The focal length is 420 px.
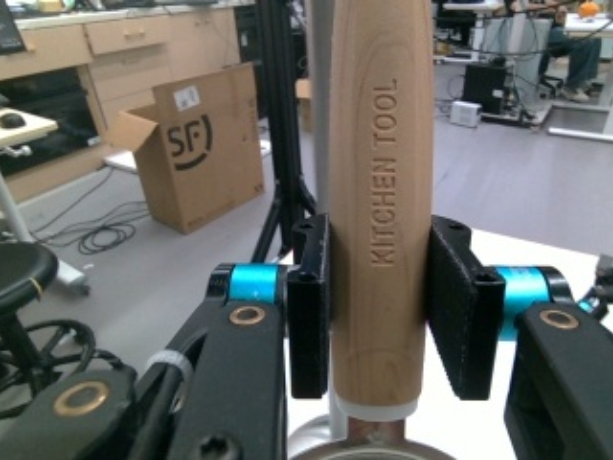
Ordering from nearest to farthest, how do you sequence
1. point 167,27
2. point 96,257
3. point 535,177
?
point 96,257 < point 535,177 < point 167,27

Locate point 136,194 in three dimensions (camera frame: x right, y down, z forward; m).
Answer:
(-0.914, -0.192, 2.323)

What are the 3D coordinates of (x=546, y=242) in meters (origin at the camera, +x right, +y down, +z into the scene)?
(1.040, 0.054, 1.720)

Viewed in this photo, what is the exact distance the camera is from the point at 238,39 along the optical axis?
3.24 m

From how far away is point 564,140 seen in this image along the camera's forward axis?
271.1cm

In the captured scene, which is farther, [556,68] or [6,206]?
[556,68]

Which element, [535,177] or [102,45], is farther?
[102,45]

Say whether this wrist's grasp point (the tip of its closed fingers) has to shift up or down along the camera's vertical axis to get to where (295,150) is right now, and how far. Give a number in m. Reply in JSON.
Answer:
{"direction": "up", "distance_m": 0.286}

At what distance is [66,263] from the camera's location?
1673 millimetres

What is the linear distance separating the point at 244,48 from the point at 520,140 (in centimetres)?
219.0

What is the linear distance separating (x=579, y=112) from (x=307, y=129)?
2.23m

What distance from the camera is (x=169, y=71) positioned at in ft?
9.36

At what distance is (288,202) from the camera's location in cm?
153.0

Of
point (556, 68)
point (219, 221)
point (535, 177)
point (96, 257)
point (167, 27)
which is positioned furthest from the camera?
point (556, 68)

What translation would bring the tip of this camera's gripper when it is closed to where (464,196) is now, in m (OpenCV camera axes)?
(0.809, -0.183, 2.005)

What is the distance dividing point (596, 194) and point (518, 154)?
60.8 cm

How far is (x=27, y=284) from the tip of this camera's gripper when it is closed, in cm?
109.0

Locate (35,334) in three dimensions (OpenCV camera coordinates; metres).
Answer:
(-0.852, 0.330, 1.370)

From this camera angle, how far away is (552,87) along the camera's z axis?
11.445ft

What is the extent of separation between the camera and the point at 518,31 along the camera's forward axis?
2.86 meters

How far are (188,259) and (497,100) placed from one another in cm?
247.5

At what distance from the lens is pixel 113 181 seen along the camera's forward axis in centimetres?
248.5

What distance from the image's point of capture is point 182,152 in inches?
70.09

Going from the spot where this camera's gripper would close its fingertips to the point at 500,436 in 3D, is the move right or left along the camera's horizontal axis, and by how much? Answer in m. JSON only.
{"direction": "right", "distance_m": 0.166}

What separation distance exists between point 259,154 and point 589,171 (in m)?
1.89

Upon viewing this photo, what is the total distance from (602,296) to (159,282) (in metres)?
1.53

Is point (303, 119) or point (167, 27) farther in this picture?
point (303, 119)
